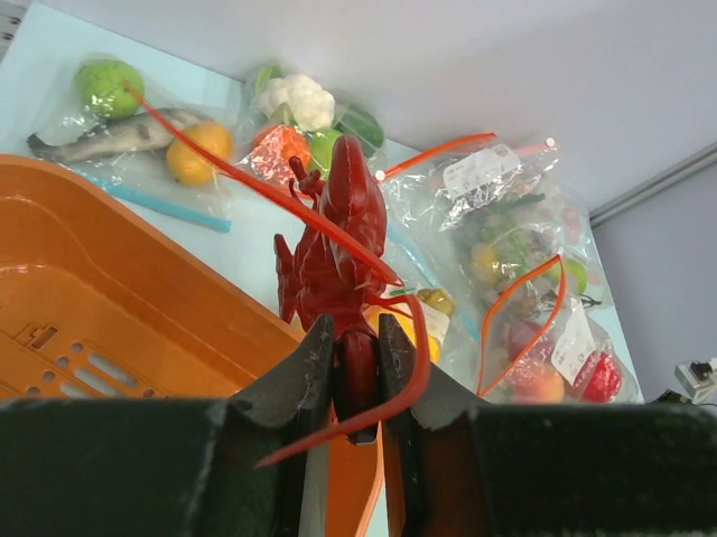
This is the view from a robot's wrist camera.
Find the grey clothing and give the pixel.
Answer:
I don't see any grey clothing in this image.
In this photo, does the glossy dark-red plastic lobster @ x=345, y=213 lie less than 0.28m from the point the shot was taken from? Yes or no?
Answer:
yes
